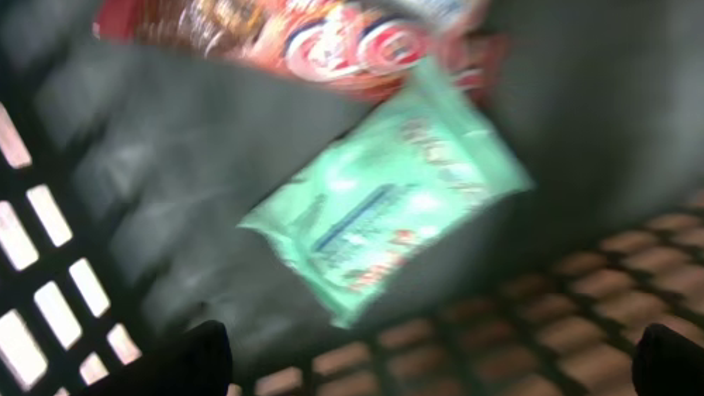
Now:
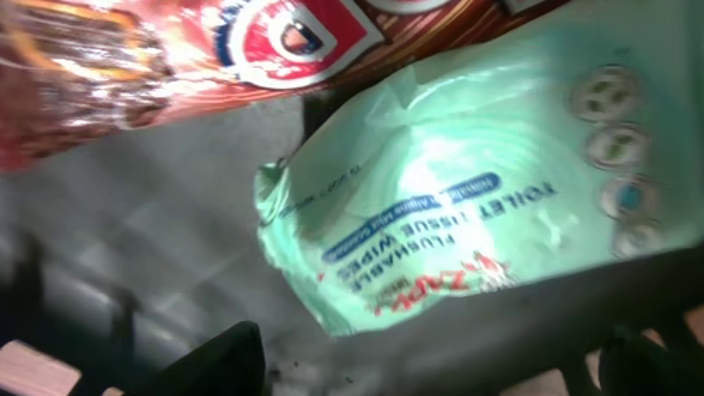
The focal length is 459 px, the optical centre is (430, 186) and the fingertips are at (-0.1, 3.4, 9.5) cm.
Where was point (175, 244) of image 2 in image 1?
[202, 165]
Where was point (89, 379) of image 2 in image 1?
[73, 243]
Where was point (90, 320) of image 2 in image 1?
[94, 202]
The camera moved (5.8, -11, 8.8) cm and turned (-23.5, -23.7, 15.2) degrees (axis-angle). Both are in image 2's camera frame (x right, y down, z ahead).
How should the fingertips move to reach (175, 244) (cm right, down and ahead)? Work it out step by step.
In image 1: (202, 165)
Lens distortion: small
With the camera's turn undone = (202, 165) rotated by (23.5, 23.7, -15.2) degrees = (377, 12)
Shift in y = 12 − 244 = -232 px
Pixels from centre = 12 − 186 = -174 px
Depth = (focal length × move down − pixels from centre × move ahead) / shift = (459 × (-11) − (-174) × 8.8) / (-232) = (-5049 − (-1531.2)) / (-232) = -3517.8 / (-232) = 15.2 cm
Right of the camera = (x − centre x) × depth / focal length = (175 − 430) × 15.2 / 459 = -8.4 cm
Down from the camera = (y − centre y) × depth / focal length = (244 − 186) × 15.2 / 459 = 1.9 cm
Offset = (right, down, depth) − fingertips = (-8.4, 1.9, 15.2) − (-0.1, 3.4, 9.5) = (-8.3, -1.5, 5.7) cm
Would closing now pinch that exact spot? no
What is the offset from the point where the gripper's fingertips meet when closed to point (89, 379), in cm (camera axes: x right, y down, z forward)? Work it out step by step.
In image 1: (73, 243)
Lens distortion: small
With the camera's turn undone = (73, 243) rotated by (23.5, 23.7, -15.2) degrees = (312, 112)
Shift in y = 112 − 379 = -267 px
Pixels from centre = 112 − 186 = -74 px
Depth = (focal length × move down − pixels from centre × move ahead) / shift = (459 × (-11) − (-74) × 8.8) / (-267) = (-5049 − (-651.2)) / (-267) = -4397.8 / (-267) = 16.5 cm
Right of the camera ≈ -12.4 cm
Down from the camera ≈ 7.1 cm
Offset = (right, down, depth) − fingertips = (-12.4, 7.1, 16.5) − (-0.1, 3.4, 9.5) = (-12.3, 3.7, 7.0) cm
Would closing now pinch that exact spot? no
